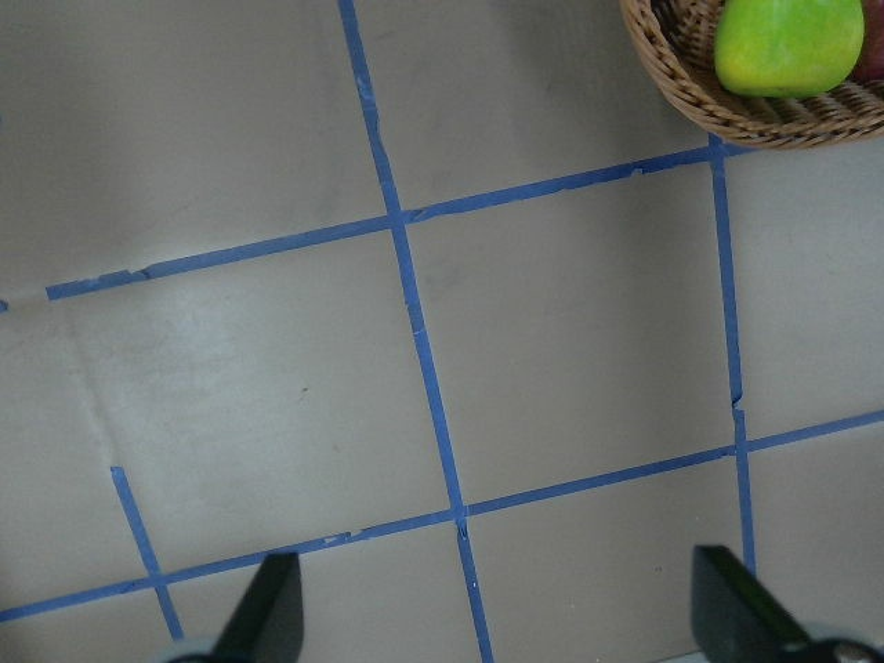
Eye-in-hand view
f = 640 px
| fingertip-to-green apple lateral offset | Right 176 millimeters |
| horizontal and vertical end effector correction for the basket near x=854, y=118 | Right 243 millimeters and up 164 millimeters |
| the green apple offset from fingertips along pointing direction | 226 millimeters |
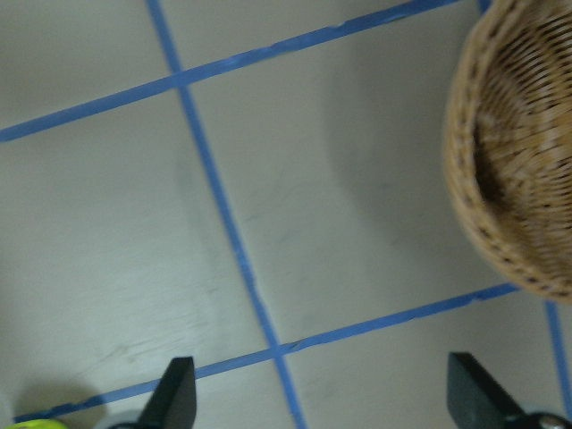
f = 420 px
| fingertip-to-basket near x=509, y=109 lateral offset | Right 151 millimeters |
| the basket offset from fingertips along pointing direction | 159 millimeters |
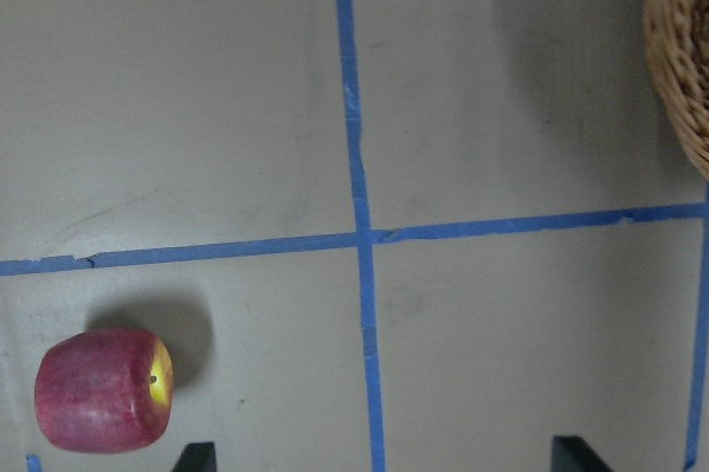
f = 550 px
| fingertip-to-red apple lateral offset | Left 147 millimeters |
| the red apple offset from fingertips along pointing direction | 152 millimeters |
